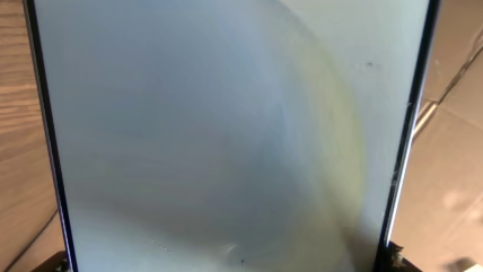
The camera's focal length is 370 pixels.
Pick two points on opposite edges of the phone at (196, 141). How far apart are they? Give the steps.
Real span ≈ 7.5 cm
Edge pixels: (47, 141), (409, 141)
Span in pixels = 409 - 47 = 362 px
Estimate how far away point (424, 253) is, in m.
0.86
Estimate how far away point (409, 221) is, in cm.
85.8
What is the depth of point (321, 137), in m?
0.07
